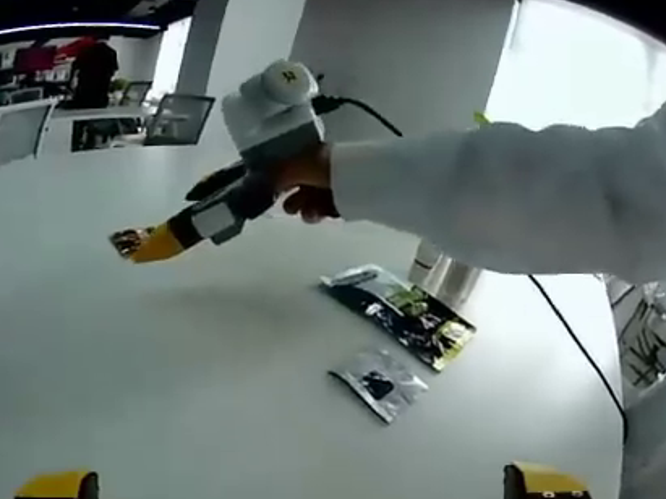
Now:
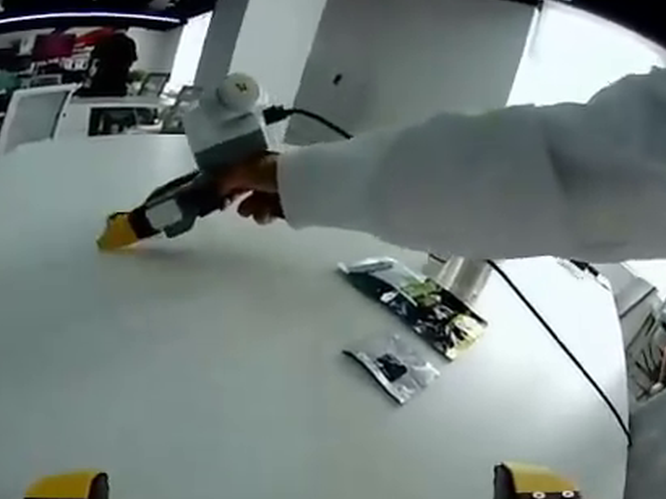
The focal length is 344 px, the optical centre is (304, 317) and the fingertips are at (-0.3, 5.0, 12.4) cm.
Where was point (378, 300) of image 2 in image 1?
[363, 313]
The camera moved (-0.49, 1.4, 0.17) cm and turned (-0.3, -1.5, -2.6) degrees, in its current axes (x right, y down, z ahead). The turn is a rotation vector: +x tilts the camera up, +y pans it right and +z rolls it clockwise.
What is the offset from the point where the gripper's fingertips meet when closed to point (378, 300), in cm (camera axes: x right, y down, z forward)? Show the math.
Same point in image 1: (363, 313)
Lens distortion: small
Without the rotation = (363, 313) rotated by (0.3, 1.5, 2.6) degrees = (372, 314)
Parallax in y = 314 - 300 = 14 px
Pixels from centre = 314 - 317 = -3 px
Depth = (focal length * move down - pixels from centre * move ahead) / parallax = (344 * 1.4 - (-3) * 0.17) / 14 = (481.6 - (-0.51)) / 14 = 482.11 / 14 = 34.4 cm
Right of the camera = (x - centre x) * depth / focal length = (378 - 304) * 34.4 / 344 = 7.4 cm
Down from the camera = (y - centre y) * depth / focal length = (300 - 317) * 34.4 / 344 = -1.7 cm
Offset = (right, down, depth) - fingertips = (7.4, -1.7, 34.4) - (-0.3, 5.0, 12.4) = (7.7, -6.7, 22.0) cm
Would closing now pinch that exact spot? no
